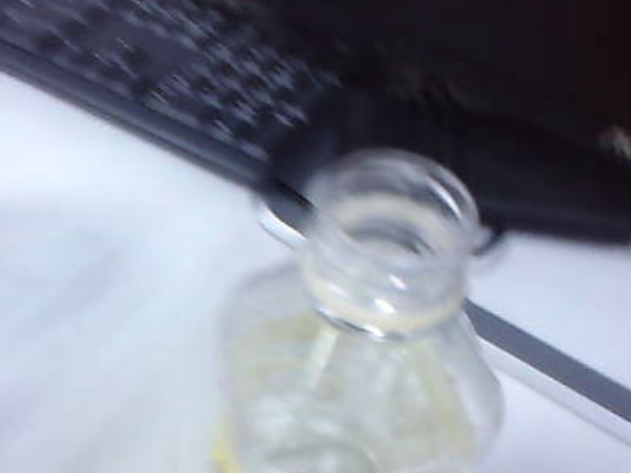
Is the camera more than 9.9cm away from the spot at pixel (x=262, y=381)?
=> Yes
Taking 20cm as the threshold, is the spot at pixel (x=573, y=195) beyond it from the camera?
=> Yes
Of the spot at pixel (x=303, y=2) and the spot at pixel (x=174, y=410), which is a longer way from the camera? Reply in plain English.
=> Between the spot at pixel (x=303, y=2) and the spot at pixel (x=174, y=410), the more distant from the lens is the spot at pixel (x=303, y=2).
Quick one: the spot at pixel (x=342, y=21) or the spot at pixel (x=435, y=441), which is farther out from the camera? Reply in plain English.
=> In terms of distance to the camera, between the spot at pixel (x=435, y=441) and the spot at pixel (x=342, y=21) the larger belongs to the spot at pixel (x=342, y=21).
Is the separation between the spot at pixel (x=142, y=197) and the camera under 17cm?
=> No
